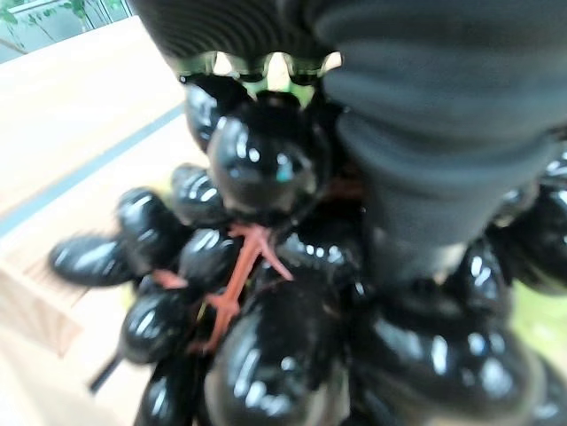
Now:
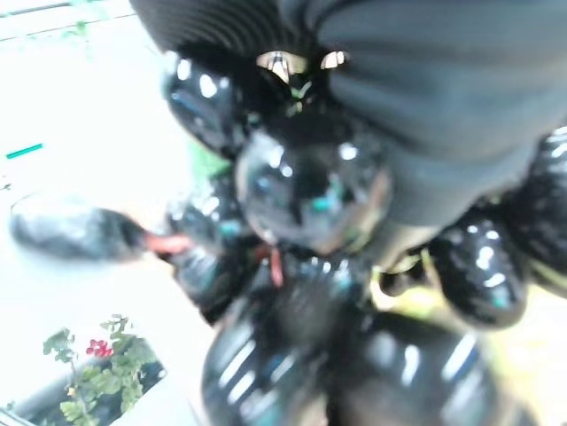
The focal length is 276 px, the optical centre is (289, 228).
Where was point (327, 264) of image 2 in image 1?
moved
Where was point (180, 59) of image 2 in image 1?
moved
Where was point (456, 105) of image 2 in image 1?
moved
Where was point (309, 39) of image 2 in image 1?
on the gripper
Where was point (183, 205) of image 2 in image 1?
moved
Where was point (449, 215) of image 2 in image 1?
moved
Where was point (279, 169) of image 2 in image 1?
moved
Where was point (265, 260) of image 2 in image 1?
moved
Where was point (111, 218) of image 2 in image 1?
moved
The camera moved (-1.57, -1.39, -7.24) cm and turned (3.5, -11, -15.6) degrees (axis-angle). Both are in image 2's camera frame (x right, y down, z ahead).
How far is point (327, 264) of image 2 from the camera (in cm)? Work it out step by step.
Same point in image 1: it moved, so can't triangulate
Depth by eye: about 6.4 cm
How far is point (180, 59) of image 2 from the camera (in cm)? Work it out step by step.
Same point in image 1: it moved, so can't triangulate
Depth by eye: about 6.3 cm
